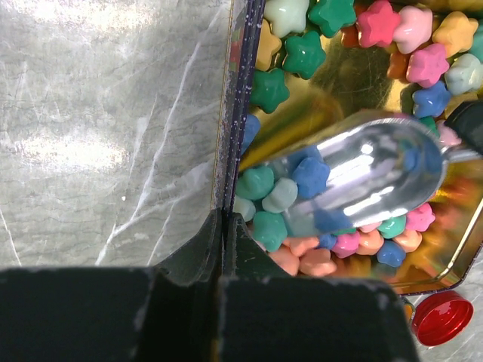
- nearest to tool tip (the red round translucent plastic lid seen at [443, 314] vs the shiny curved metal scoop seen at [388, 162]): the shiny curved metal scoop
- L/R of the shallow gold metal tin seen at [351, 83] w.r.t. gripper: right
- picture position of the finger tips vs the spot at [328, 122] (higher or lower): lower
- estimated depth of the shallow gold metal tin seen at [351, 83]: 17.6 cm
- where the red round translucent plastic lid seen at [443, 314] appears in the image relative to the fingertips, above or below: below
